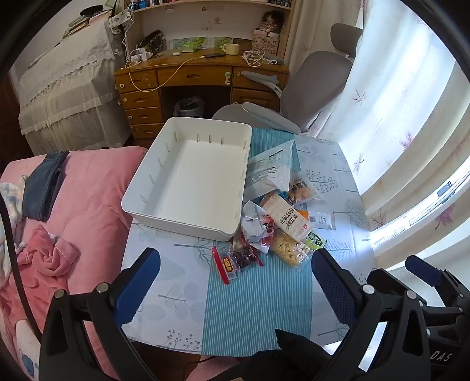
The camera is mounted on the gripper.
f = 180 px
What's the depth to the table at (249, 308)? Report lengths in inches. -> Approximately 12.4 in.
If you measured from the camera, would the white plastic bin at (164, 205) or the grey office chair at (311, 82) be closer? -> Pretty sure it's the white plastic bin.
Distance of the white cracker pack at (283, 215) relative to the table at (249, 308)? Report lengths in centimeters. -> It's about 20.5 cm.
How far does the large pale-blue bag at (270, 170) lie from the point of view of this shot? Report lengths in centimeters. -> 36.7 cm.
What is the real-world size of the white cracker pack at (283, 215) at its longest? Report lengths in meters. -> Probably 0.123 m.
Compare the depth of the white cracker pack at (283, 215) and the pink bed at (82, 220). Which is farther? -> That would be the pink bed.
